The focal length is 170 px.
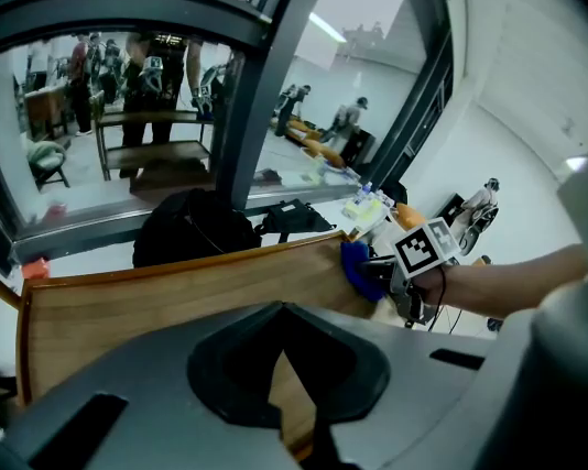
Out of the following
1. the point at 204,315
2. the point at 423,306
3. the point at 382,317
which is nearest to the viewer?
the point at 204,315

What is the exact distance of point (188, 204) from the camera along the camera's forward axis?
0.44m

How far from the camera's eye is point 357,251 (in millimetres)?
364

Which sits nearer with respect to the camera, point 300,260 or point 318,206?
point 300,260

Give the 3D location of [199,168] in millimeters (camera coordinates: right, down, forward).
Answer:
(-417, -293, 636)

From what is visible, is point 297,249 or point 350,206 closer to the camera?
point 297,249

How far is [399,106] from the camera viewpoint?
3.961ft

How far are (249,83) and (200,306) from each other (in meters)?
0.53

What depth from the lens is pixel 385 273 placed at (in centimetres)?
28.9

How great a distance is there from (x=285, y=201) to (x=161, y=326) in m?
0.81

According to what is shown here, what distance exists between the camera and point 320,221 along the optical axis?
897 millimetres

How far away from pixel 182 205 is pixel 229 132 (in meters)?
0.28

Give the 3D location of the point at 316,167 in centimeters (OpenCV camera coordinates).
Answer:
(20.9, -60.1, 142.0)

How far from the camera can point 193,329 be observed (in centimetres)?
6.0

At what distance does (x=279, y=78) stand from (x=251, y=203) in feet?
1.75

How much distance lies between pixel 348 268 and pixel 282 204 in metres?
0.55

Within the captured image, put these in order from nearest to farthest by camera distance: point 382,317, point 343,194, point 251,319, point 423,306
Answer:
point 251,319 → point 423,306 → point 382,317 → point 343,194

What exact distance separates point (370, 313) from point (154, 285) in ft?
1.23

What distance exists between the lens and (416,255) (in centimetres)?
22.2

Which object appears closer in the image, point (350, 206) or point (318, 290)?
point (318, 290)

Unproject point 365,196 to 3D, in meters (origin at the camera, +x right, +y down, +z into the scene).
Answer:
(0.554, -0.293, 1.228)

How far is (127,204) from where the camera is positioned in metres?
0.45

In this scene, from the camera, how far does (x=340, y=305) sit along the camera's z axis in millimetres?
296
